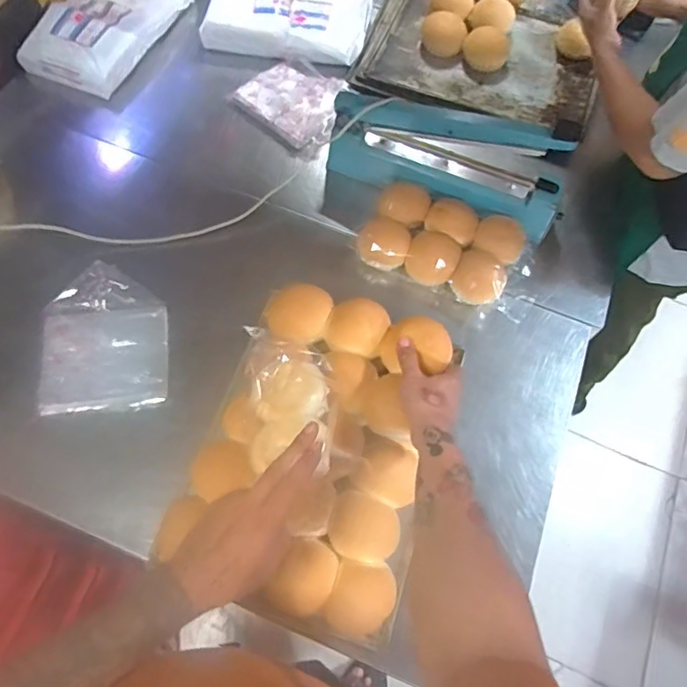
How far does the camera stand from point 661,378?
5.721 feet

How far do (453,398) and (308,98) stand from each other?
0.694 meters

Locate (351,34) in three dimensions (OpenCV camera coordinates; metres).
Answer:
(0.017, -0.645, 1.128)

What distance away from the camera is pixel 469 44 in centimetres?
112.3

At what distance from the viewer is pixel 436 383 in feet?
2.086

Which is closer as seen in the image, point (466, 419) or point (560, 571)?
point (466, 419)

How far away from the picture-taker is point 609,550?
4.894 ft

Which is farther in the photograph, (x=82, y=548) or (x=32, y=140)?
(x=32, y=140)

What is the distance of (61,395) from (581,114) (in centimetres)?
106.9

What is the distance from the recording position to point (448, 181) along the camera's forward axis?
0.970 m

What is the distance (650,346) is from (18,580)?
184.9cm

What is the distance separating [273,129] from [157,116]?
268 mm

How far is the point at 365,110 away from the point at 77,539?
3.055 ft

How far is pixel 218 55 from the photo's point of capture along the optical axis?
1129 millimetres

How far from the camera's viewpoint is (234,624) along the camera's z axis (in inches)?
52.60

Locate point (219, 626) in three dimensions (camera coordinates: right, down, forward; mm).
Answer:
(-303, 694, 1324)

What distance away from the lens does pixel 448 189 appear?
3.192 feet

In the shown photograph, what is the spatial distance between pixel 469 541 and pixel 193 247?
0.693 meters

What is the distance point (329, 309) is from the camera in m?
0.756

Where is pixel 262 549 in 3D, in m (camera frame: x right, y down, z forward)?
(-0.072, 0.182, 0.479)

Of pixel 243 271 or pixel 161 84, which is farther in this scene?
pixel 161 84

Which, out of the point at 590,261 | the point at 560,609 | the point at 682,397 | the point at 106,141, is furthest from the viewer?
the point at 682,397

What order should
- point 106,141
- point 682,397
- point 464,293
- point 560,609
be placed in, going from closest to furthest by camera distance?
1. point 464,293
2. point 106,141
3. point 560,609
4. point 682,397
